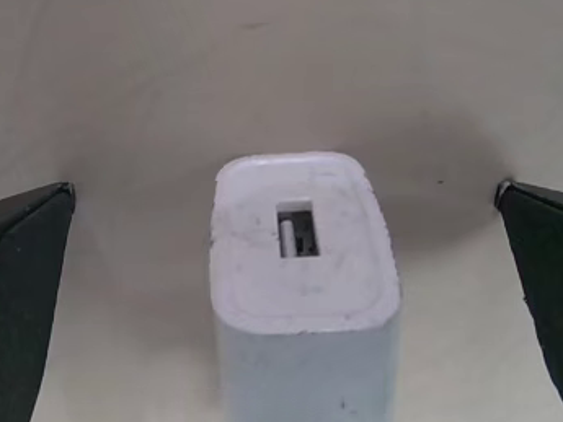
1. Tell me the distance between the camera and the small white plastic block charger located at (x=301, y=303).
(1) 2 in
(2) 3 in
(2) 3 in
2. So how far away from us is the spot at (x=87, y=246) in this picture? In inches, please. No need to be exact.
4 in
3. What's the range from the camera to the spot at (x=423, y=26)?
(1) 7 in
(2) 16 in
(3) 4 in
(3) 4 in
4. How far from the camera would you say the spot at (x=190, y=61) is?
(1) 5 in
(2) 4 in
(2) 4 in
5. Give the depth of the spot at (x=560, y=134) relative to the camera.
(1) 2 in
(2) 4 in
(2) 4 in
